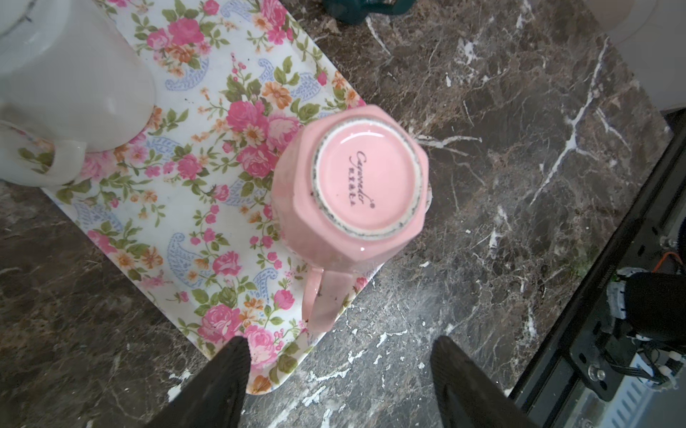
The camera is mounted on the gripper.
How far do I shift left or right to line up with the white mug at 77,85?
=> Should be 0.138 m left.
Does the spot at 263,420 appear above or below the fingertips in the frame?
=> The spot at 263,420 appears below the fingertips in the frame.
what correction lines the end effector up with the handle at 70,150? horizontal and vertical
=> The move is 0.171 m left and 0.053 m up.
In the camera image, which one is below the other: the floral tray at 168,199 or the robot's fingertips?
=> In the camera image, the robot's fingertips are below the floral tray at 168,199.
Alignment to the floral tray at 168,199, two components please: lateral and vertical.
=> Move 0.127 m left and 0.016 m up to align with the floral tray.
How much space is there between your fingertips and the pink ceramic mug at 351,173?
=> Close to 0.067 m.
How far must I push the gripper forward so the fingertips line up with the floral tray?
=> 0.105 m from the fingertips.
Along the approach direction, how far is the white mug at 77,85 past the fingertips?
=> 0.083 m forward.
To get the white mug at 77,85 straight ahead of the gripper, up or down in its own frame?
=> In gripper coordinates, pointing straight at the white mug at 77,85 requires the gripper to move up.
